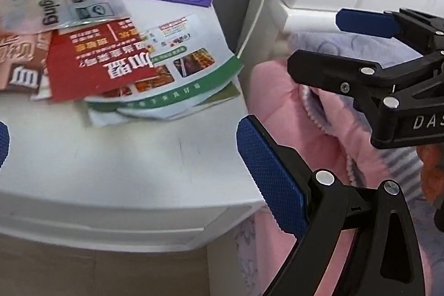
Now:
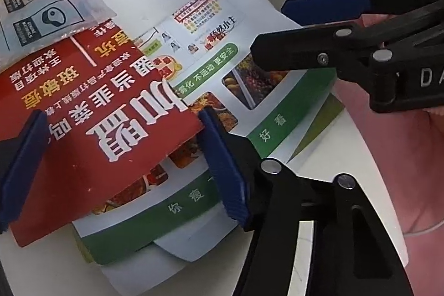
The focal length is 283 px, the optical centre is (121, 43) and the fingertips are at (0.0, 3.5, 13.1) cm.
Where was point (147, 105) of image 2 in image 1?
[135, 60]
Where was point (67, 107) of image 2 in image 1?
[97, 54]
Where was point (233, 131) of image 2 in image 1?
[170, 84]
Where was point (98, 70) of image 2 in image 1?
[117, 42]
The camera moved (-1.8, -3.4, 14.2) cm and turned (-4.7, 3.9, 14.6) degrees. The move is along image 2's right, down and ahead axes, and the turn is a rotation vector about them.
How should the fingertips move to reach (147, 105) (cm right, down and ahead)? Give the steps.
Match in image 1: (135, 60)
Lens distortion: small
Without the rotation = (135, 60) rotated by (4.7, -3.9, -14.6) degrees = (117, 35)
Shift in y = 35 - 105 = -70 px
Pixels from centre = 35 - 43 = -8 px
Depth = (focal length × move down - pixels from centre × move ahead) / shift = (283 × (-3.4) - (-8) × 14.2) / (-70) = (-962.2 - (-113.6)) / (-70) = -848.6 / (-70) = 12.1 cm
Right of the camera = (x - centre x) × depth / focal length = (147 - 121) × 12.1 / 283 = 1.1 cm
Down from the camera = (y - centre y) × depth / focal length = (105 - 43) × 12.1 / 283 = 2.7 cm
From the fingertips = (right, down, depth) - fingertips = (1.1, 2.7, 12.1) - (0.0, 3.5, 13.1) = (1.1, -0.8, -1.0) cm
If I closed now, would that point be between the fingertips? maybe
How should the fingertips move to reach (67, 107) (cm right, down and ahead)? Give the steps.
Match in image 1: (97, 54)
Lens distortion: small
Without the rotation = (97, 54) rotated by (4.7, -3.9, -14.6) degrees = (78, 39)
Shift in y = 39 - 107 = -68 px
Pixels from centre = 39 - 43 = -4 px
Depth = (focal length × move down - pixels from centre × move ahead) / shift = (283 × (-3.4) - (-4) × 14.2) / (-68) = (-962.2 - (-56.8)) / (-68) = -905.4 / (-68) = 13.3 cm
Right of the camera ≈ -2.7 cm
Down from the camera ≈ 3.1 cm
From the fingertips = (right, down, depth) - fingertips = (-2.7, 3.1, 13.3) - (0.0, 3.5, 13.1) = (-2.7, -0.4, 0.2) cm
If I closed now, would that point be between the fingertips? maybe
